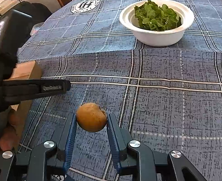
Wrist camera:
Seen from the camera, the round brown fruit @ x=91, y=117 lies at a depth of eleven centimetres.
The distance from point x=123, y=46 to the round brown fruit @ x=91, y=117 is twenty centimetres.
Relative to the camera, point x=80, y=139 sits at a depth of eighteen centimetres.
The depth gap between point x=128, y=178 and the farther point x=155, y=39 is eight centimetres.
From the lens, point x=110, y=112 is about twenty centimetres away.
